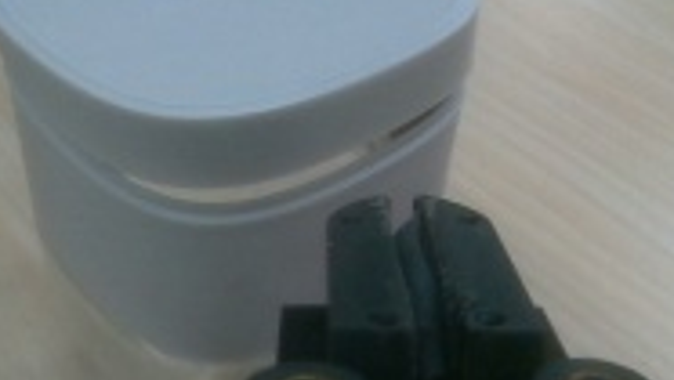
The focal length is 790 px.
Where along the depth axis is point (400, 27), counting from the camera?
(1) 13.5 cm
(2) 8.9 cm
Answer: (1)
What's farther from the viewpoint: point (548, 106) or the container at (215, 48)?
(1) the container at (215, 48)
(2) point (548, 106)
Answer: (2)
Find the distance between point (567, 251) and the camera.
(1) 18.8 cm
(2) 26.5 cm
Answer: (2)
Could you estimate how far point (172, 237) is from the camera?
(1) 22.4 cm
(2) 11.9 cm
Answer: (2)
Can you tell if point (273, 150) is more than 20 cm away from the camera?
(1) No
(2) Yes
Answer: (1)
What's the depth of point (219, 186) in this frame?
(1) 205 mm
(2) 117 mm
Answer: (2)
